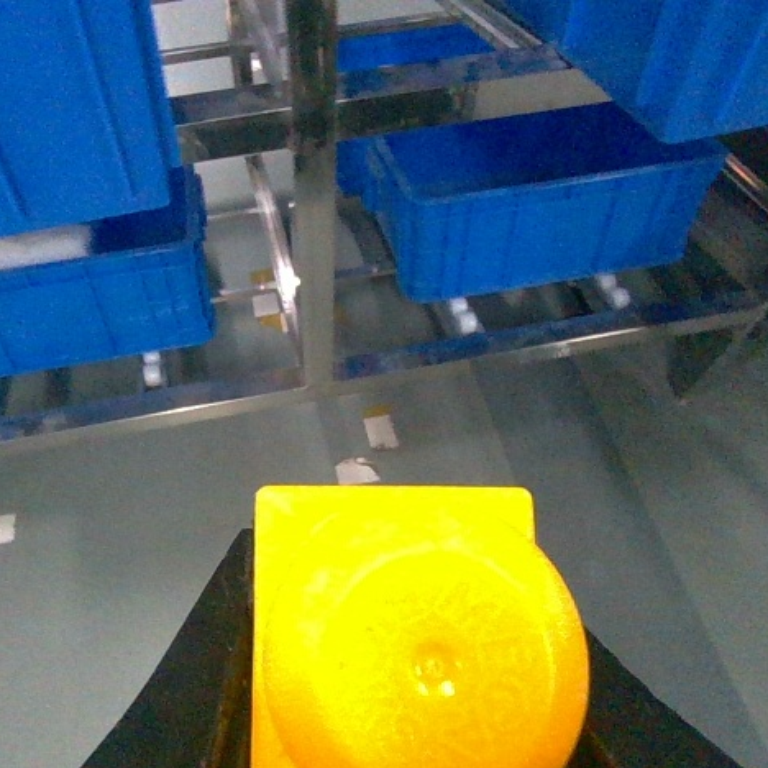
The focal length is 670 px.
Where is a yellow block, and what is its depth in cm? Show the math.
Position in the image: (420, 640)
Edges: (255, 637), (583, 637)
Size in the image = 583 − 255 = 328 px
Physical size ≈ 3.3 cm
Depth = focal length × physical size ÷ size in the image = 670 × 3.3 ÷ 328 = 6.7 cm
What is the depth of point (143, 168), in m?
0.393
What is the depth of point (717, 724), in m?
0.881
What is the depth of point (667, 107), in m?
0.422
